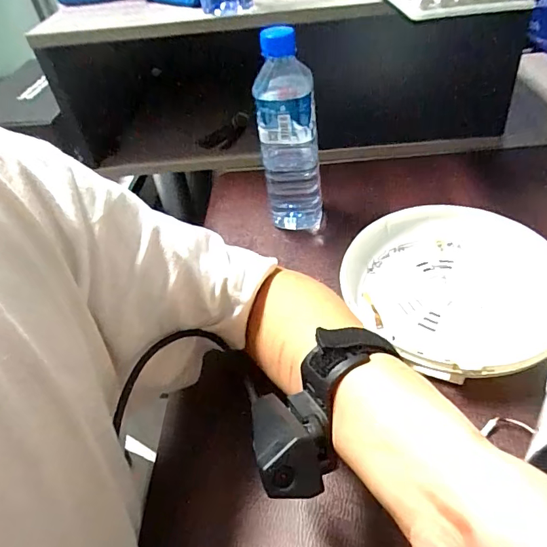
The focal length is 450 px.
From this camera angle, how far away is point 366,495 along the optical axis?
1.054 feet

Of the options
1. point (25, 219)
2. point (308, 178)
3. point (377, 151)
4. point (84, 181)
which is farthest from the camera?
point (377, 151)

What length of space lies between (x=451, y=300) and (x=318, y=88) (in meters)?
0.377

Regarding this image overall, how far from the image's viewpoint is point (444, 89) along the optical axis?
58.4 cm

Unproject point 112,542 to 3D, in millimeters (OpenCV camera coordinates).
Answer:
(-85, 143, 248)

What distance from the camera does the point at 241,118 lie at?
652mm

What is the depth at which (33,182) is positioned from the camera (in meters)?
0.230

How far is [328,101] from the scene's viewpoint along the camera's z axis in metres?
0.659

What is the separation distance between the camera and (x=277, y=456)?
22.6cm

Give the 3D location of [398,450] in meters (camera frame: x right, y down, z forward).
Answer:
(0.054, 0.076, 0.192)

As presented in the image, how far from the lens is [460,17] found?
0.431m

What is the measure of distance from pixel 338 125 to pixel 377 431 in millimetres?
589

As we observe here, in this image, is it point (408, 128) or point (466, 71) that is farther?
point (408, 128)

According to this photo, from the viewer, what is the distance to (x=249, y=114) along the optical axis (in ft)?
2.105

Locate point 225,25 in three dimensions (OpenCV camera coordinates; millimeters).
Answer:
(-54, -281, 505)

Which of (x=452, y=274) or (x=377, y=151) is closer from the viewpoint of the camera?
(x=452, y=274)

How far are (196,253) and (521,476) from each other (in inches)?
8.72

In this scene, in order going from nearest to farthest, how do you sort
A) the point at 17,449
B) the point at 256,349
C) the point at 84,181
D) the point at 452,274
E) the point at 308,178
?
the point at 17,449 < the point at 84,181 < the point at 256,349 < the point at 452,274 < the point at 308,178

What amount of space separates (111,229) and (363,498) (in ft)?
0.816

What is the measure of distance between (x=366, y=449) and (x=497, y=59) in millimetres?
516

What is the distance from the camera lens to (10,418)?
19.6 cm

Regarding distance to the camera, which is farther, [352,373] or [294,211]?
[294,211]

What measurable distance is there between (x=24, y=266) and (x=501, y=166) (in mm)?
643
